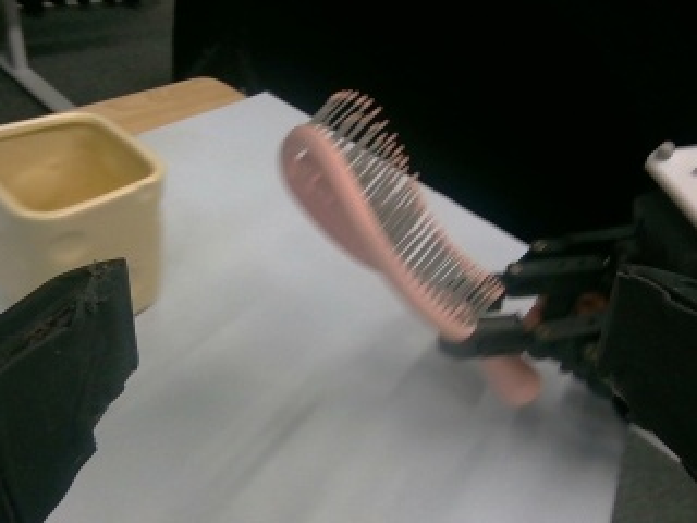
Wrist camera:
In this image, the depth of the spot at (109, 469) is roughly twenty-four centimetres.
The spot at (57, 79) has a depth from the camera of one hundred fifty-nine centimetres.
Checking the spot at (208, 277) against the spot at (7, 266), the farther from the camera turns out to be the spot at (208, 277).
Between the spot at (25, 35) and the spot at (284, 31), the one that lies farther from the camera is the spot at (25, 35).
The depth of the spot at (290, 286) is thirty-seven centimetres.
Between the spot at (284, 31) and the spot at (290, 286), the distance is one hundred seventeen centimetres.
